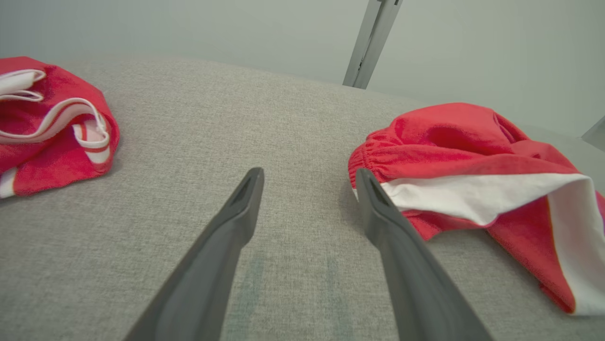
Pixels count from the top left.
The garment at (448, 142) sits 16.7cm from the camera.
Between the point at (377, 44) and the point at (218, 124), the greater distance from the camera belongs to the point at (377, 44).
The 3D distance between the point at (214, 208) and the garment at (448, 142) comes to 17.4cm.
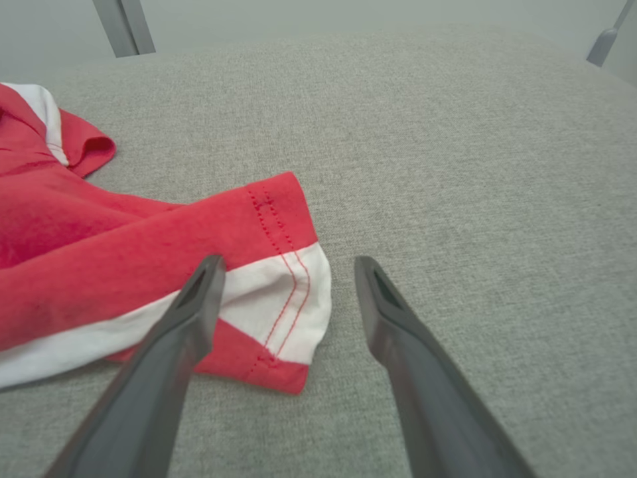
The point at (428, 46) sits 29.5cm from the camera.
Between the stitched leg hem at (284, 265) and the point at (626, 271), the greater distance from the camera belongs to the point at (626, 271).
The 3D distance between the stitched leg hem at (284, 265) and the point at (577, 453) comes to 10.3cm.
